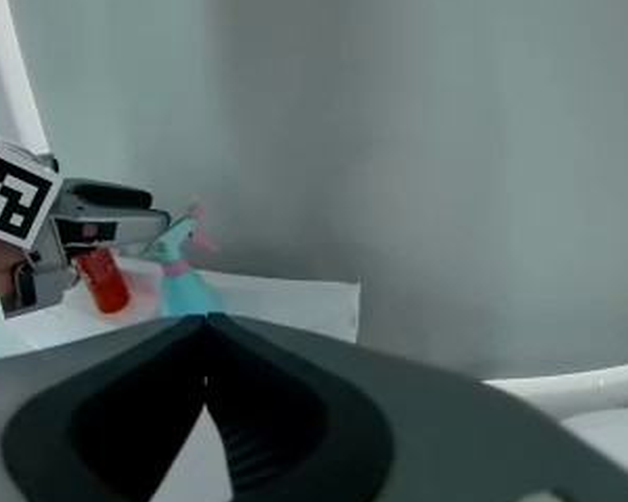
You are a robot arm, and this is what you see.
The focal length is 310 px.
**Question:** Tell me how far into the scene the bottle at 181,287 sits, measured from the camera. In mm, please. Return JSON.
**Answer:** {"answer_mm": 384}

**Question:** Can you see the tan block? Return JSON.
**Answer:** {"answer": false}

